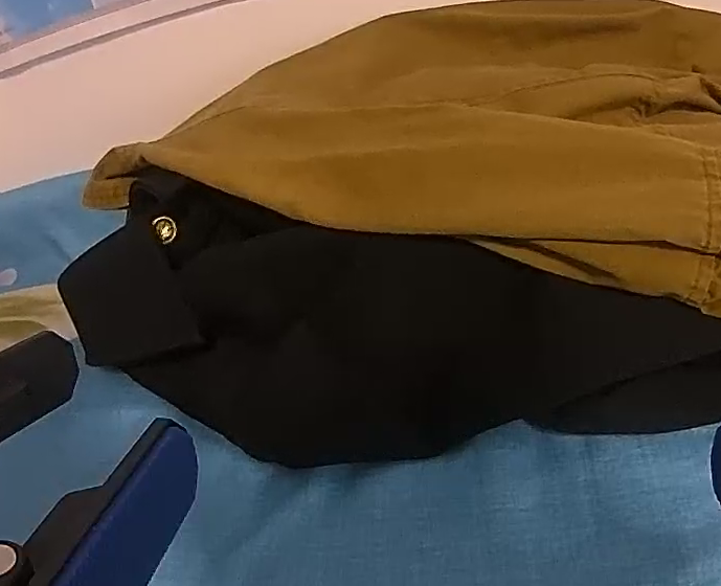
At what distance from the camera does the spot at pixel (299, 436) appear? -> I'd say 245 millimeters.
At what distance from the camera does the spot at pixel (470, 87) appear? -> I'd say 281 millimeters.
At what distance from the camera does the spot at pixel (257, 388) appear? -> I'd say 253 millimeters.
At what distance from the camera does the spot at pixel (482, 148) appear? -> I'd say 224 millimeters.
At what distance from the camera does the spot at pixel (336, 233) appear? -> I'd say 243 millimeters.
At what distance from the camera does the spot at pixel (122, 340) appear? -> I'd say 279 millimeters.
